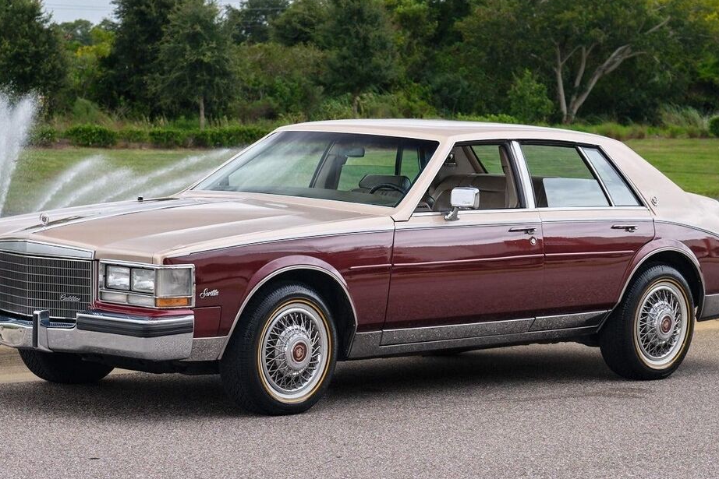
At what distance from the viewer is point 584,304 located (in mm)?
10170

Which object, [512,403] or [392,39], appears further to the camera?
[392,39]

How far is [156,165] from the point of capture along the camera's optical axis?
39.2 metres

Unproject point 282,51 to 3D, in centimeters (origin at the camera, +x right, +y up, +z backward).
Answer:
(-302, 740, -6256)

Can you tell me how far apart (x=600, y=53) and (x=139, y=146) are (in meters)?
35.9

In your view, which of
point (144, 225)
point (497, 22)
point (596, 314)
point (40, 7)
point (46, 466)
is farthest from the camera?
point (497, 22)

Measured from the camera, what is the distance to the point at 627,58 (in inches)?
2964

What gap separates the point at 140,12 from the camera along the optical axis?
5638cm

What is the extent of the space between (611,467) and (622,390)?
8.21 ft

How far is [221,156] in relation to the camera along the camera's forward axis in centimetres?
4095

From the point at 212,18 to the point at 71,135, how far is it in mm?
9919

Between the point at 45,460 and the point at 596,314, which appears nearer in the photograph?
the point at 45,460

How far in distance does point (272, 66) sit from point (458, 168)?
51.8 meters

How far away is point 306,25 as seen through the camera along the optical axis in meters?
74.8

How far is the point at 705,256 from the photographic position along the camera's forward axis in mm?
10814

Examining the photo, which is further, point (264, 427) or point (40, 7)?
point (40, 7)

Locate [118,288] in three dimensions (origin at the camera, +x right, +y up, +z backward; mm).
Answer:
(-1268, -258, -8324)

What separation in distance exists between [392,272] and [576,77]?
224 feet

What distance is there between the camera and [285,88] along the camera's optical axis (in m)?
57.7

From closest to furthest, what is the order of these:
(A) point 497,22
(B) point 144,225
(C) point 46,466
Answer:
1. (C) point 46,466
2. (B) point 144,225
3. (A) point 497,22

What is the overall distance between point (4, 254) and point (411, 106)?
56.1 metres

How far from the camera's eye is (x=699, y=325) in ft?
45.3

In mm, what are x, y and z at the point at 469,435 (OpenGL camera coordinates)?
(585, -1050, -8467)
